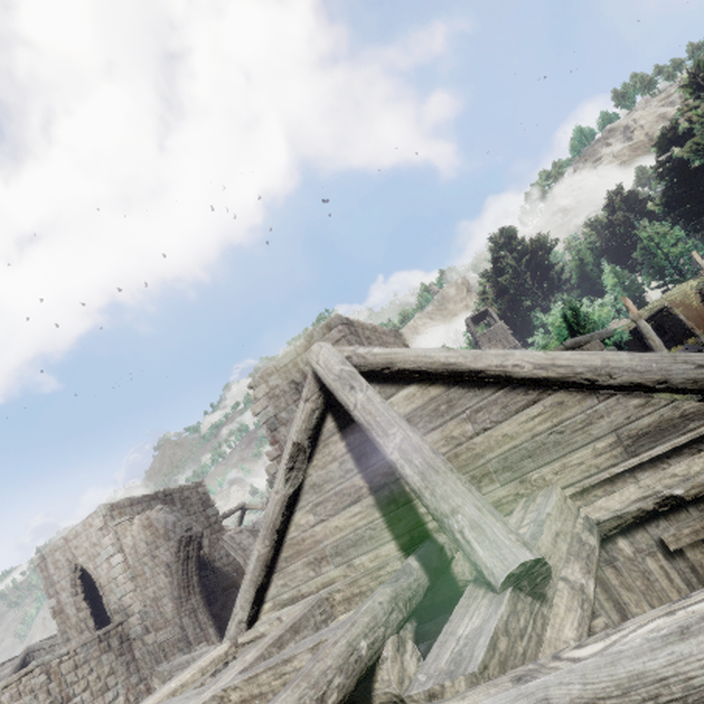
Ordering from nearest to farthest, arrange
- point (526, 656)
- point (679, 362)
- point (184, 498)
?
point (526, 656)
point (679, 362)
point (184, 498)

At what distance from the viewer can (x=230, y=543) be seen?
56.4 ft

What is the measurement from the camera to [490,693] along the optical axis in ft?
6.86

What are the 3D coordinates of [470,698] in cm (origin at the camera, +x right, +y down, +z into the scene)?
(53, 158, 215)

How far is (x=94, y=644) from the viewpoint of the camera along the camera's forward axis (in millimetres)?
17612

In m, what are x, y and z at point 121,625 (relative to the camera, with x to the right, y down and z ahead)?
(-9.33, 11.15, 18.82)

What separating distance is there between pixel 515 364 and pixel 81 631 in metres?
23.1

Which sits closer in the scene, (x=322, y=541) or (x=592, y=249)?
(x=322, y=541)

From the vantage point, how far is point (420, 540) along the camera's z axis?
690cm

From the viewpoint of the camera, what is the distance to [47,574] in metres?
21.4

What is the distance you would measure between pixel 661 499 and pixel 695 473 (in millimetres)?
449

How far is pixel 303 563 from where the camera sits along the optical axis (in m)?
7.83

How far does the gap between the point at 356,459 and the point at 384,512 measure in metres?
0.87

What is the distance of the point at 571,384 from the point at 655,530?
1.93m

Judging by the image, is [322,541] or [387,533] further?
[322,541]

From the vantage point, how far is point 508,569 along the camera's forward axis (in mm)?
3288

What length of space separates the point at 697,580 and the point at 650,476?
130cm

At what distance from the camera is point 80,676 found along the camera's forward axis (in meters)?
16.6

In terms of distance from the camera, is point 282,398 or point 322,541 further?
point 282,398

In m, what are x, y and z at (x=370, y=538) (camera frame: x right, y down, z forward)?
(0.27, 2.84, 7.27)

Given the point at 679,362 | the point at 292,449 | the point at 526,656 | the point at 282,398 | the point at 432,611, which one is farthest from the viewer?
the point at 282,398

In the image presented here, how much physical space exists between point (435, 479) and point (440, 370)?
2603 mm

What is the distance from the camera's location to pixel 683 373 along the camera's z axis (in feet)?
17.8
